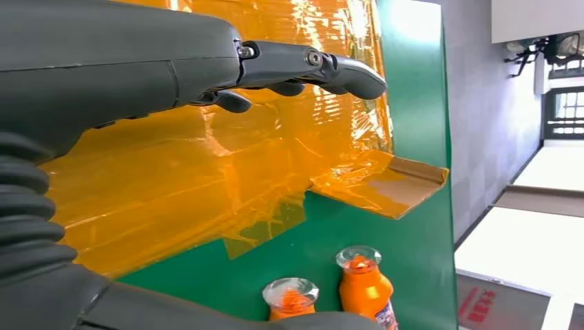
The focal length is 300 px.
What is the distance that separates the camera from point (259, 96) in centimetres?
32.1

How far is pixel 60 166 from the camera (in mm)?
208

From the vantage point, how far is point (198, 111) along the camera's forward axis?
276mm

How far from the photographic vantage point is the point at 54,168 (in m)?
0.206
